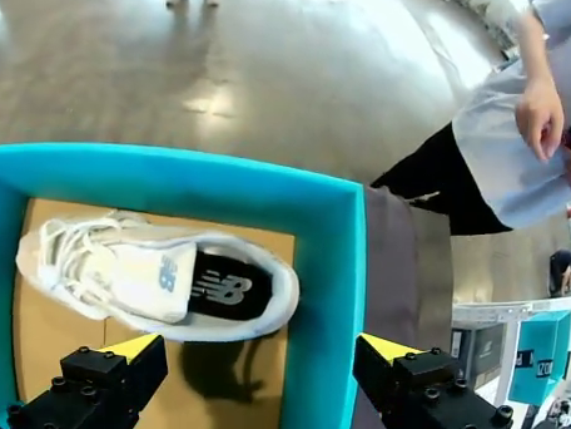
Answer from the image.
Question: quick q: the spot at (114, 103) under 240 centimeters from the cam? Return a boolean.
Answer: true

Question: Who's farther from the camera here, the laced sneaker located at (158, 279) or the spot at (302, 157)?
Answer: the spot at (302, 157)

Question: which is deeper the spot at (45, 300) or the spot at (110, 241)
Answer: the spot at (45, 300)

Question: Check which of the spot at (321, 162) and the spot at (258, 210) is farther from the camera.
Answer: the spot at (321, 162)

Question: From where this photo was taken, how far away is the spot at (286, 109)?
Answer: 136.7 centimeters

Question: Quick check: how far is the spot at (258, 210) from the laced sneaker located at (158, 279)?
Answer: 11.2 centimeters

